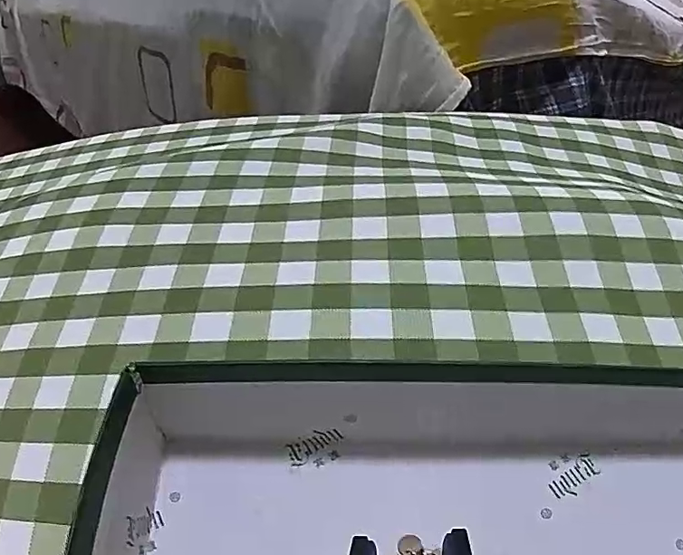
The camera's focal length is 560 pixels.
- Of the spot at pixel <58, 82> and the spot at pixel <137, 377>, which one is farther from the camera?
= spot at pixel <58, 82>
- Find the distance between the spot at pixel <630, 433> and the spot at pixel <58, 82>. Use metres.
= 1.233
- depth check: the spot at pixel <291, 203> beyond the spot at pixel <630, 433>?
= yes
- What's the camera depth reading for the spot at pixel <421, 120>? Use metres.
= 0.343
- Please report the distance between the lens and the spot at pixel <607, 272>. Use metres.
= 0.213
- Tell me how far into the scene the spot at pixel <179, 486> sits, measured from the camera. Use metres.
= 0.148
